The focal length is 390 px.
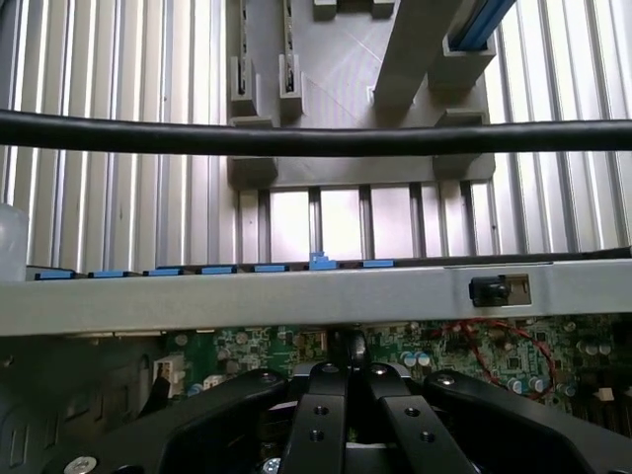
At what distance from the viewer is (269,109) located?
0.994ft

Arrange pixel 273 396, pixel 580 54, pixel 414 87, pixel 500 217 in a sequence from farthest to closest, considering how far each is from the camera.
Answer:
pixel 580 54, pixel 500 217, pixel 414 87, pixel 273 396

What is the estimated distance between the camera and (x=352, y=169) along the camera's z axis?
30.2 centimetres

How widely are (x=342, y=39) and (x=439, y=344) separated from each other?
24.9cm

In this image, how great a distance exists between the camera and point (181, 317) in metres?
0.120

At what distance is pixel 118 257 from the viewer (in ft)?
0.953

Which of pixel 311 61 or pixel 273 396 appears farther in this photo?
pixel 311 61

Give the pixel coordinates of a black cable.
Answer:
(296,137)

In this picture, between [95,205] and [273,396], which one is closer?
[273,396]

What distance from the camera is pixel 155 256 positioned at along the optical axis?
0.957ft

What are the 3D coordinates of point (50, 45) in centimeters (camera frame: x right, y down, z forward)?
(-21.7, -16.1, 31.6)

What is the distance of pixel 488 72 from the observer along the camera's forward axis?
32.0 cm

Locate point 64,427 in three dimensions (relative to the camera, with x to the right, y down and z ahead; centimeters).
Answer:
(-11.1, 8.2, 17.1)

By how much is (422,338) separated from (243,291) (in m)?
0.182

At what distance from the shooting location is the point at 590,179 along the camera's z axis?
0.307m

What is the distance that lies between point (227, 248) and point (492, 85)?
25.2 cm

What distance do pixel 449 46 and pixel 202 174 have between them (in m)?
0.206

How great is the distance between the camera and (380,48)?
0.314 m
